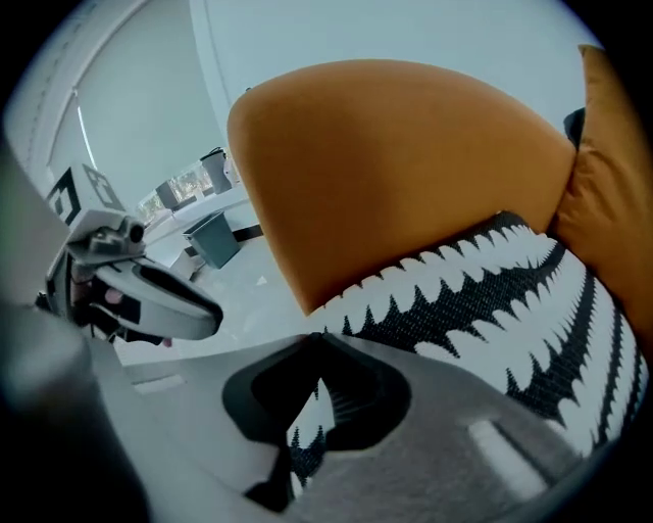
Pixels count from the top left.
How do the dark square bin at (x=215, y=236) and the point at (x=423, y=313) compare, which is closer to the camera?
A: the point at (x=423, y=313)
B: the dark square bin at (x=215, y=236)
A

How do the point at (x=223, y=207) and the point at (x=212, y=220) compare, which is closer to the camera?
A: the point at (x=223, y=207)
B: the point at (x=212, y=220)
B

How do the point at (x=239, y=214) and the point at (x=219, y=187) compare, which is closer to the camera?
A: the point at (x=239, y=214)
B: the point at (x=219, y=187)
B

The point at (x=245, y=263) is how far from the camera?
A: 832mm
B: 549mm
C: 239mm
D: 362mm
A

